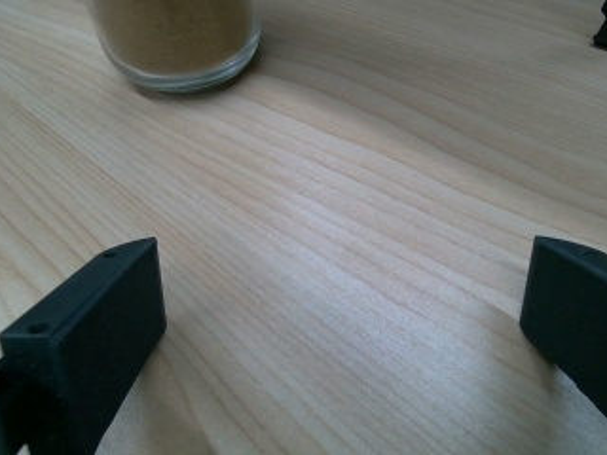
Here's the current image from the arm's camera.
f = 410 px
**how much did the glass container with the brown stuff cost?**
i can't tell its price from the photo.

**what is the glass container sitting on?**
a light wood-grain surface

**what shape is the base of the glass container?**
the base of the glass container is round.

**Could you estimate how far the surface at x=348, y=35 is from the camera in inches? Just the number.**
10.0

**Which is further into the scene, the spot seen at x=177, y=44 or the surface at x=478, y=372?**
spot seen at x=177, y=44

